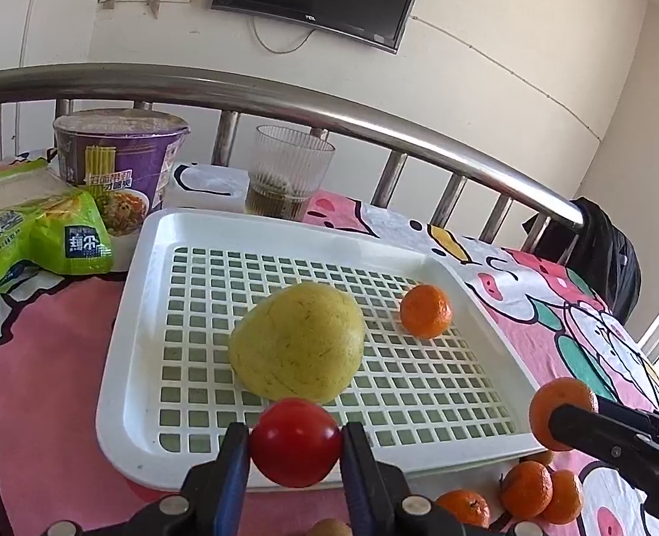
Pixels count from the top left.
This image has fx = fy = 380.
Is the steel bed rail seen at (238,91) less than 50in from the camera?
yep
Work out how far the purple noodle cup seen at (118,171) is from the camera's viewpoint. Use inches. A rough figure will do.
about 11in
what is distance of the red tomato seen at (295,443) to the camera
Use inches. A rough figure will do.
about 4in
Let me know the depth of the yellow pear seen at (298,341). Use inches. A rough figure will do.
about 7in
